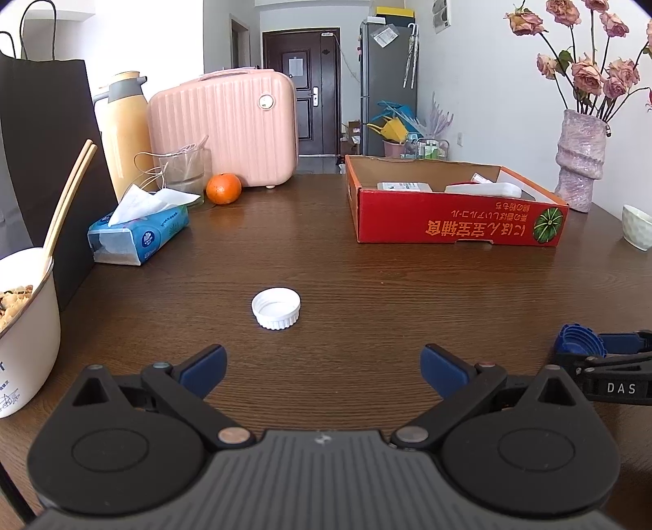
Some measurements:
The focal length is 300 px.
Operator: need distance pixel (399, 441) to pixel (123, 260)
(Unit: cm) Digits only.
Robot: 40
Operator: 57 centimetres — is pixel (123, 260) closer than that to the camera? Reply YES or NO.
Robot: YES
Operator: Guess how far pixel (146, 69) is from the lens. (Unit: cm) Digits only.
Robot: 204
